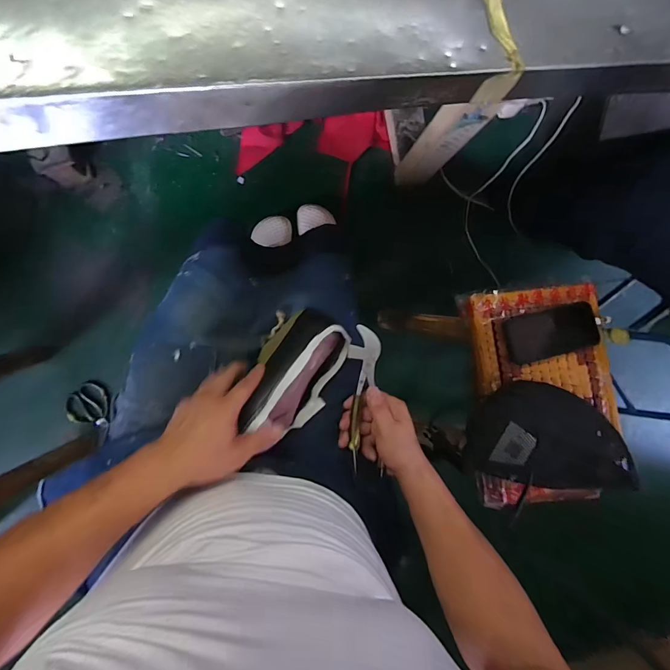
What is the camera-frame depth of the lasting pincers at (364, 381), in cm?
48.8
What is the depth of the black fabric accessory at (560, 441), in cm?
58.0
